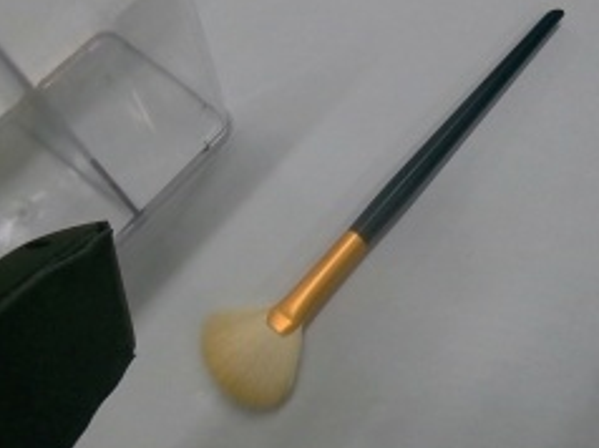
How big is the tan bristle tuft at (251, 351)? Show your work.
Actual size ~ 2.6 cm
Opposite edges: (251, 310), (251, 406)
Size in pixels = 406 - 310 = 96 px
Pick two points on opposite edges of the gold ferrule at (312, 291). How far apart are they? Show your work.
Actual size ~ 3.5 cm
Opposite edges: (277, 328), (362, 239)
Size in pixels = sqrt((362 - 277)**2 + (328 - 239)**2) = 123 px
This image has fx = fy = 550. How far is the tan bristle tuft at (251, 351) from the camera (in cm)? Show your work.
Distance = focal length * actual size / size in pixels = 550 * 2.6 / 96 = 14.9 cm
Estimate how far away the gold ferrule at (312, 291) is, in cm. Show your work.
Distance = focal length * actual size / size in pixels = 550 * 3.5 / 123 = 15.7 cm
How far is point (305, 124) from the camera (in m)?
0.17
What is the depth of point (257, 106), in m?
0.17
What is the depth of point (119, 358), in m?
0.08
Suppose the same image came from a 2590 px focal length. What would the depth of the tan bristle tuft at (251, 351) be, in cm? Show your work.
Distance = focal length * actual size / size in pixels = 2590 * 2.6 / 96 = 70.1 cm
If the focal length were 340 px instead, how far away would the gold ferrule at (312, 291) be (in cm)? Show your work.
Distance = focal length * actual size / size in pixels = 340 * 3.5 / 123 = 9.7 cm
